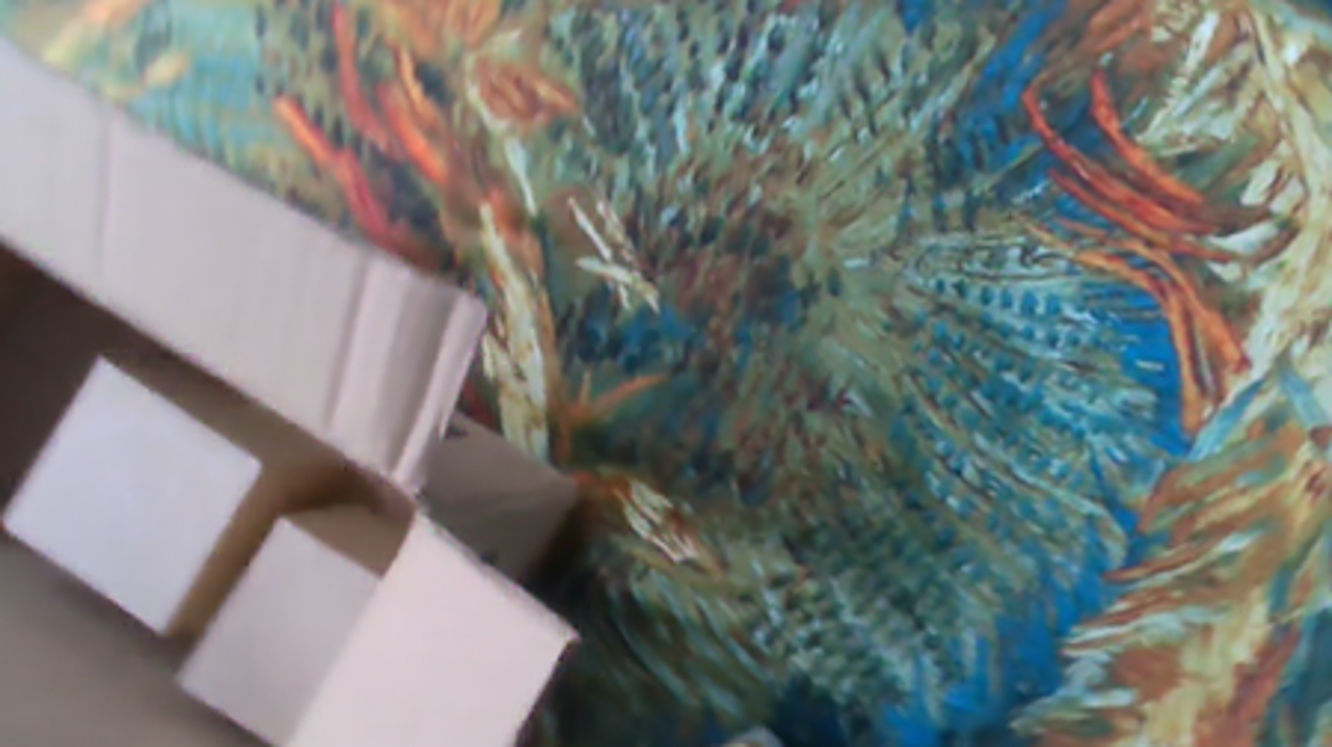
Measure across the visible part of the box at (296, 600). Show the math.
True size ≈ 6.9 cm
Endpoints: (229, 715), (351, 509)
Size in pixels = √((351 − 229)² + (715 − 509)²) = 239 px
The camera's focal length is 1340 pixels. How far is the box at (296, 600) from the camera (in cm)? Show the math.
Distance = focal length × true size ÷ size in pixels = 1340 × 6.9 ÷ 239 = 38.7 cm
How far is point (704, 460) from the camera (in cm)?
44.2
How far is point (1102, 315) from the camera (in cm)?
43.1
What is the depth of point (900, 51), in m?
0.440
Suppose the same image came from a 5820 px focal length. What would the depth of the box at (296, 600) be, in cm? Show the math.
Distance = focal length × true size ÷ size in pixels = 5820 × 6.9 ÷ 239 = 168.0 cm
